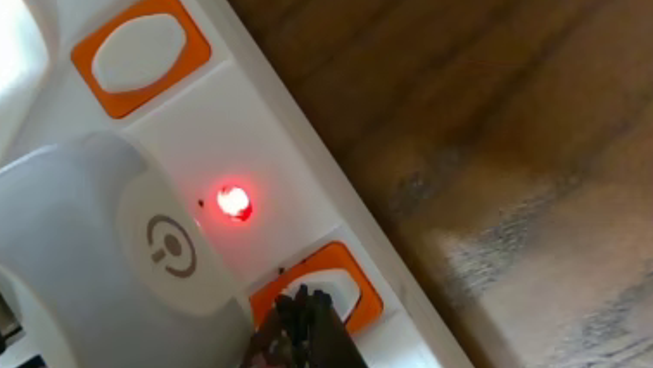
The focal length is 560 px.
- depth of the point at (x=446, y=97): 0.110 m
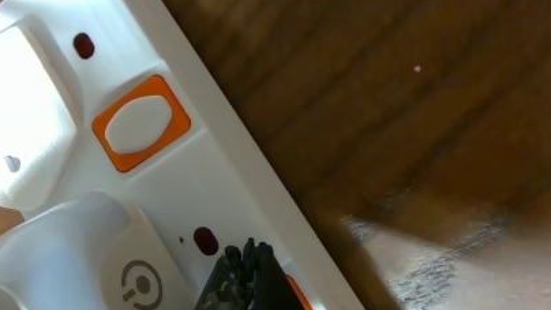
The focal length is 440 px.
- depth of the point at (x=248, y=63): 0.114 m
